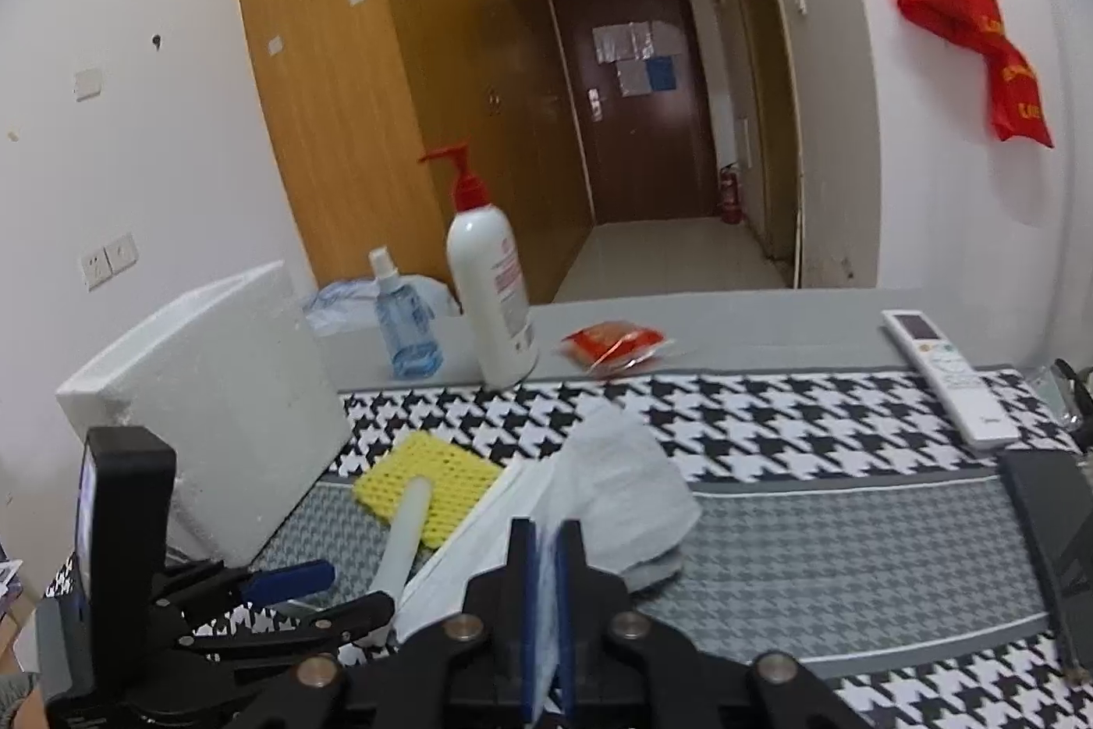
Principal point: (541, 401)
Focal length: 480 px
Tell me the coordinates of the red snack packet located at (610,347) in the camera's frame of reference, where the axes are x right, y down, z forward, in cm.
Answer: 5.2, -4.8, 37.1
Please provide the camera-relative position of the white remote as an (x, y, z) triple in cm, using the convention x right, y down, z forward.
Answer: 30.9, -3.9, 27.7
